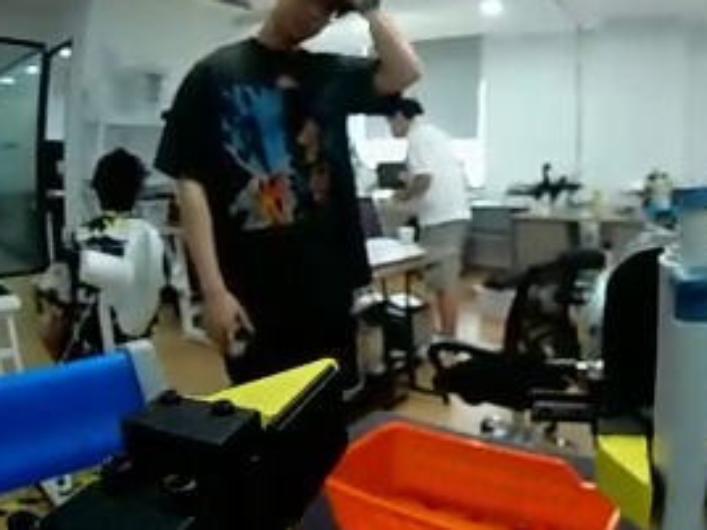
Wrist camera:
So how much further back is point <462, 3> than point <444, 407>, then? 177 centimetres.
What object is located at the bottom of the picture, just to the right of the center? An orange plastic basket
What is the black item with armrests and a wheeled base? It is an office chair.
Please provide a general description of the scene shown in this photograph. The photograph shows a bright indoor workspace with white walls, desks and several people. One person stands close to the camera with a hand raised to the head, while others are farther back in the room. Parts of robotic equipment are visible in the foreground.
